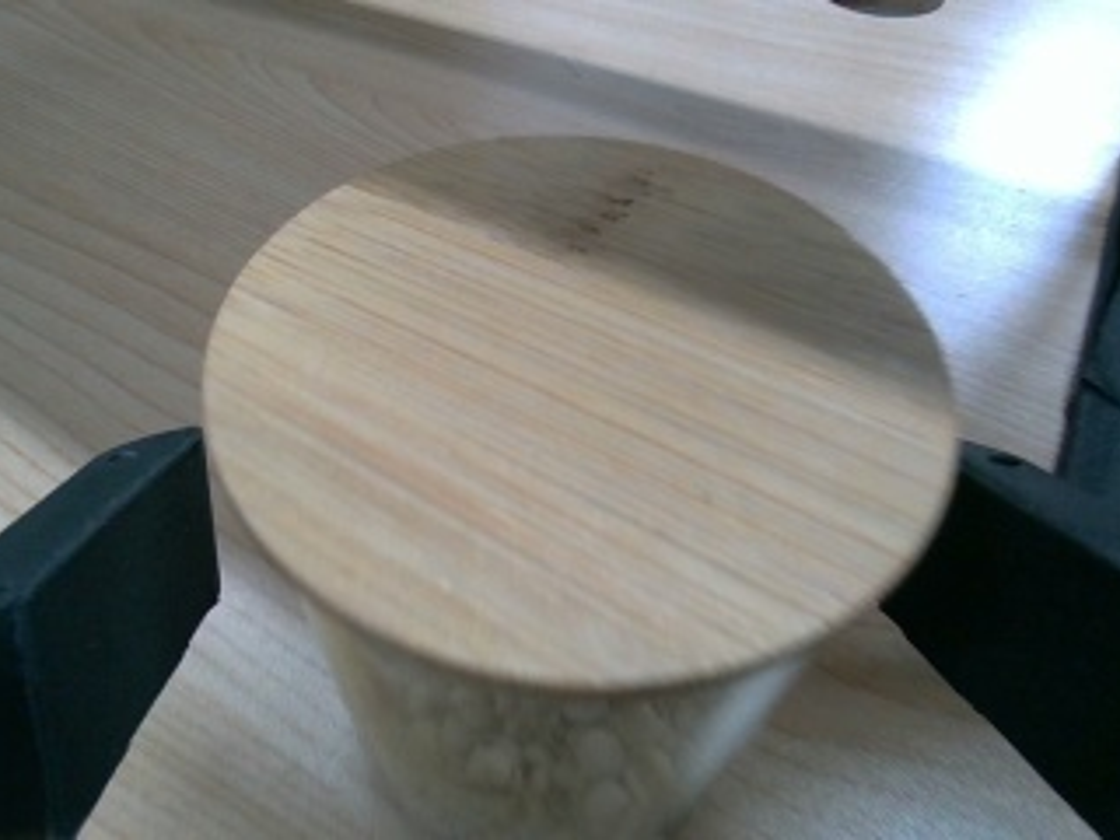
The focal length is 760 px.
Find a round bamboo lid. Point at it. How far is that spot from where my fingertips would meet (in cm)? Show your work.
Where the fingertips would meet: at (537, 463), depth ≈ 11.2 cm
Round bamboo lid: at (579, 411), depth ≈ 6.5 cm
Ahead = object depth - fingertip depth = 6.5 - 11.2 = -4.7 cm
Right of the fingertips ≈ 0.0 cm
Down from the fingertips ≈ -0.7 cm
Distance = sqrt(ahead^2 + right^2 + down^2) = sqrt((-4.7)^2 + 0.0^2 + (-0.7)^2) = 4.8 cm
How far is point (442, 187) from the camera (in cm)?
8.7
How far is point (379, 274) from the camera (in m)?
0.078
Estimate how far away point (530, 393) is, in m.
0.067
